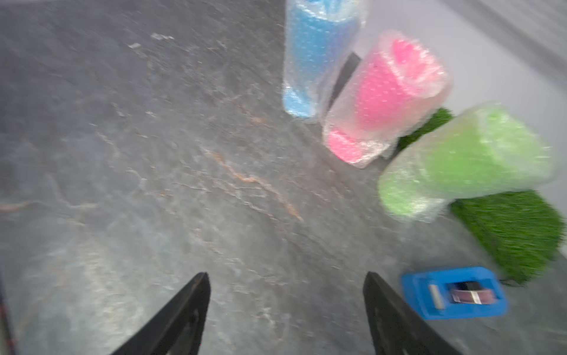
Input: how much left or right till im lined up with the bubble wrap seen at [396, 89]
Output: Right 12.2 cm.
Input: Along the approach direction, how far is the bubble wrap seen at [396, 89] past the fingertips?
Output: Around 17.5 cm.
